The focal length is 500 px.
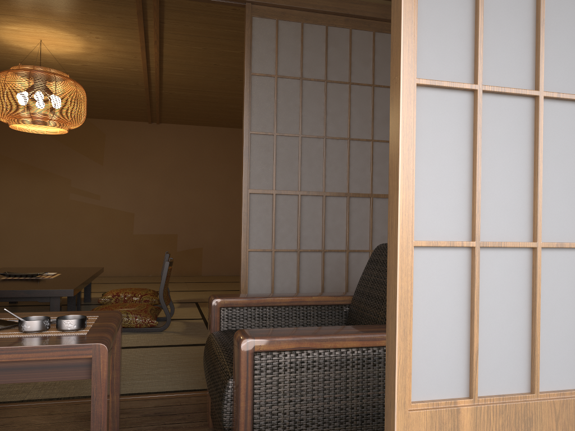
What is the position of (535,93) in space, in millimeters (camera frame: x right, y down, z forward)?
(467, -249, 937)

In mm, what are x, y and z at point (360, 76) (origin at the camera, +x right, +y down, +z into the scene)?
(557, -1136, 3784)

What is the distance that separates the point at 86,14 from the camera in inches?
157

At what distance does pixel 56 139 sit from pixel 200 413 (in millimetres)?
6773

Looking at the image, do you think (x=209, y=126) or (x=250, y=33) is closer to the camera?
(x=250, y=33)

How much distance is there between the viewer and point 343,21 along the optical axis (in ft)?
8.59

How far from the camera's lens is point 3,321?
1537 mm

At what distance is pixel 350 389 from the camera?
4.48 ft

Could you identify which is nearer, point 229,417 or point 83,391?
point 229,417

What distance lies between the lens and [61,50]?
15.8ft

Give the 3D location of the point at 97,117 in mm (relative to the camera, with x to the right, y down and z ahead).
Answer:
(-2957, -1688, 7746)

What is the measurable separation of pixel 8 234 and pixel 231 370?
7.34 m

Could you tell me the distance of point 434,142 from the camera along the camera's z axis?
11.4 feet

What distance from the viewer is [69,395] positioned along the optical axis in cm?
237

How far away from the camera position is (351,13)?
8.50 feet

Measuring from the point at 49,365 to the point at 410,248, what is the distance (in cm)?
101

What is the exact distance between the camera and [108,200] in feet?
26.0

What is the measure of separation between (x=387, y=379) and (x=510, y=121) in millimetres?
3160

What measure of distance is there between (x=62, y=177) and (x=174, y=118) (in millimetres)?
1991

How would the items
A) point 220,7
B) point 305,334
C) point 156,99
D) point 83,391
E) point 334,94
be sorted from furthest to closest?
1. point 156,99
2. point 220,7
3. point 334,94
4. point 83,391
5. point 305,334

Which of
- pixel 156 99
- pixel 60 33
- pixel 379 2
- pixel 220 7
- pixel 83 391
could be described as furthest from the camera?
pixel 156 99

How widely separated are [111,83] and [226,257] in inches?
138

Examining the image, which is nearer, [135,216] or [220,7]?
[220,7]
